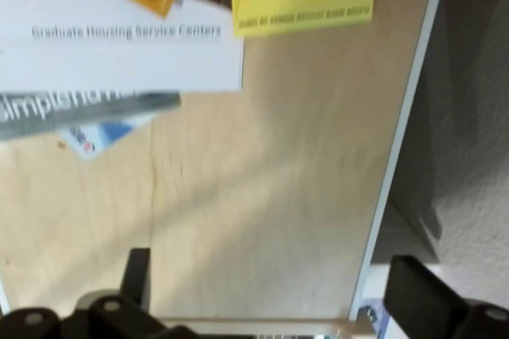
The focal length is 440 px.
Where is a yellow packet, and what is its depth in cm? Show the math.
Location: (253, 21)
Endpoints: (233, 18), (371, 18)
Apparent size = 371 - 233 = 138 px
Physical size: about 9.0 cm
Depth = focal length * physical size / apparent size = 440 * 9.0 / 138 = 28.7 cm
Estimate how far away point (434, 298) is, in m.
0.132
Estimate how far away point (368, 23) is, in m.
0.287
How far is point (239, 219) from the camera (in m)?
0.375
